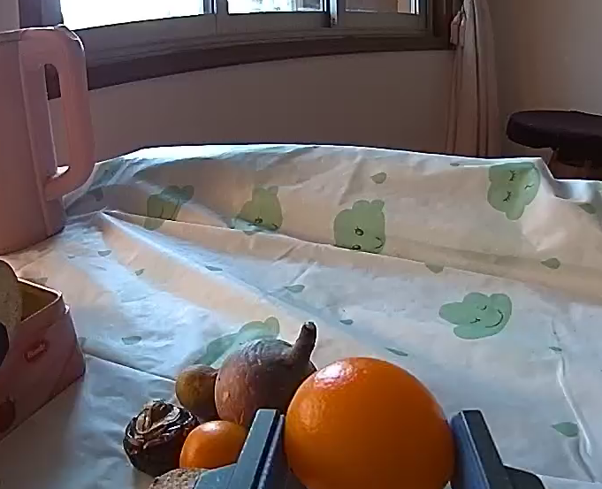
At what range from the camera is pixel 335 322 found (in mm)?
324

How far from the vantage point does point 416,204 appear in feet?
1.360

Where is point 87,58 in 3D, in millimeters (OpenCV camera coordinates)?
(-546, -470, 1241)

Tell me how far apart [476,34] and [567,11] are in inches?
18.69

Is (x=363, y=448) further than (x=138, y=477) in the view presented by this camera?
No

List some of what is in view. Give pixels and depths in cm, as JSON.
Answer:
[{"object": "tin", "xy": [5, 409], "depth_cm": 24.1}, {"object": "large orange", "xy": [369, 440], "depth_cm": 9.8}, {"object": "small greenish-brown fruit", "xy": [197, 389], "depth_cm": 24.5}]

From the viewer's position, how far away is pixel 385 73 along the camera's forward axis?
1983 mm

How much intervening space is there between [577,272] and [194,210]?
321 millimetres

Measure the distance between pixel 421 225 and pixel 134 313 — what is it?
0.218 metres

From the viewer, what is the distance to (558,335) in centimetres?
29.0

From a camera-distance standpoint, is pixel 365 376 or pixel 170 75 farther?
pixel 170 75

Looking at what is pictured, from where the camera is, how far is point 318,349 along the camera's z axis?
0.960 ft

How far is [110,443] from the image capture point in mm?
234

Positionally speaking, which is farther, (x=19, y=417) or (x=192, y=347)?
(x=192, y=347)

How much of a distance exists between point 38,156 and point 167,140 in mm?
957

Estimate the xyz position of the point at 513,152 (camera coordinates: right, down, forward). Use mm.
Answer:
(957, -432, 2320)

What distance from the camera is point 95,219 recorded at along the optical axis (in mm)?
513

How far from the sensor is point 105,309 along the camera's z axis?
0.361m
